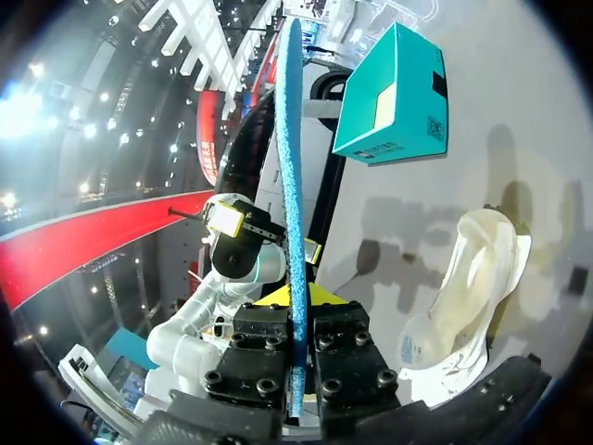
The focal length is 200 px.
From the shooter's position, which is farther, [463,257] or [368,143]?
[368,143]

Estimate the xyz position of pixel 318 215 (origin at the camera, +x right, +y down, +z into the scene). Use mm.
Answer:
(238, 27, 2690)

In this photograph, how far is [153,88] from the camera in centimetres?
346.5

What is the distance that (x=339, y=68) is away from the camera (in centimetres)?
241.9

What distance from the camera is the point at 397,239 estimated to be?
421mm

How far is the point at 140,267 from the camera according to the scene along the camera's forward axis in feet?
14.697

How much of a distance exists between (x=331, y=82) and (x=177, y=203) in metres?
5.875

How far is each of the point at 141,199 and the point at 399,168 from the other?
6.200 metres

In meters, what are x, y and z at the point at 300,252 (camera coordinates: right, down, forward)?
(0.000, 0.015, 0.077)

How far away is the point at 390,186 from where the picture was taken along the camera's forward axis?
498 millimetres

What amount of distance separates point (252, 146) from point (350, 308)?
8.824 feet

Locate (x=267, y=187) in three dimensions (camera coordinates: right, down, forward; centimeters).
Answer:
(-43.5, -33.5, 251.8)

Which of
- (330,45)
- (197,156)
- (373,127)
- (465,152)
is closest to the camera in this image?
(465,152)

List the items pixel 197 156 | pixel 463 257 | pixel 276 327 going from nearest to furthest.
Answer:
pixel 276 327 < pixel 463 257 < pixel 197 156

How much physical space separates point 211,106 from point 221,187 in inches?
186.52

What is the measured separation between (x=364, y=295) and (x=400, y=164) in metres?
0.370

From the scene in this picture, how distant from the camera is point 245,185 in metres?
2.649

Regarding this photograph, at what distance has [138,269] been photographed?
4.384 metres

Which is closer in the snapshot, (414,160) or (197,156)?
(414,160)

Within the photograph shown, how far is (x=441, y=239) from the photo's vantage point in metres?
0.286

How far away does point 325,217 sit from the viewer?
8.795 ft

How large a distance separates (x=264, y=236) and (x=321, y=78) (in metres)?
2.844

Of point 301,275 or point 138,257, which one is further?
point 138,257
